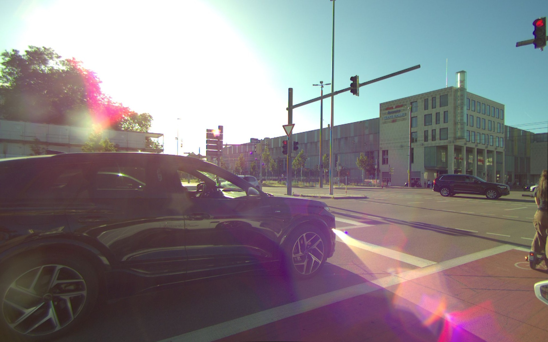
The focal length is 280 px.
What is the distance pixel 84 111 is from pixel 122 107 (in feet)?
54.8

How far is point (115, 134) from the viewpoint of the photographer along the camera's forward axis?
43.7m

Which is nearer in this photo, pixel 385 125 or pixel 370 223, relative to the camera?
pixel 370 223

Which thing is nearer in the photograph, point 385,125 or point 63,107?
point 63,107

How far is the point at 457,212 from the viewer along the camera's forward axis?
36.0 ft

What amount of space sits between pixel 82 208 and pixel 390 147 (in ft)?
248

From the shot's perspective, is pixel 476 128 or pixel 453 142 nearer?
pixel 453 142

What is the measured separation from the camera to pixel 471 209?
39.8 ft

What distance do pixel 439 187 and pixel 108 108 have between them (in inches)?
2204

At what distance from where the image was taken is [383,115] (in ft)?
238

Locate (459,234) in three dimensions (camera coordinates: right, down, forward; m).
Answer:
(4.57, 1.47, 6.99)

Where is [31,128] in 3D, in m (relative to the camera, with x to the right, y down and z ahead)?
(-33.35, -5.83, 38.33)

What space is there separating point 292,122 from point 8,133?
41883 mm

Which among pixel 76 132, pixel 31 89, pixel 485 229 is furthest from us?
pixel 31 89

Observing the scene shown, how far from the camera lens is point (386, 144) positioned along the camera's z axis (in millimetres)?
71992

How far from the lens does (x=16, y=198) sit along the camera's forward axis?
2.53 metres

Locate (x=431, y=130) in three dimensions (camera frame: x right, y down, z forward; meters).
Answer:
(34.97, -9.30, 63.34)

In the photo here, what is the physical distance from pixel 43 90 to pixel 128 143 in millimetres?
20193

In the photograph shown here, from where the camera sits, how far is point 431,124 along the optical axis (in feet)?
207

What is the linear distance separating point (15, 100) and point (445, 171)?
271 ft

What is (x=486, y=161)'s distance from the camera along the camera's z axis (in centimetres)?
7649

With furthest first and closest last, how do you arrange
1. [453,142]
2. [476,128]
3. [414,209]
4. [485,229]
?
[476,128], [453,142], [414,209], [485,229]

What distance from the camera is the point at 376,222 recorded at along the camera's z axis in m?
8.33
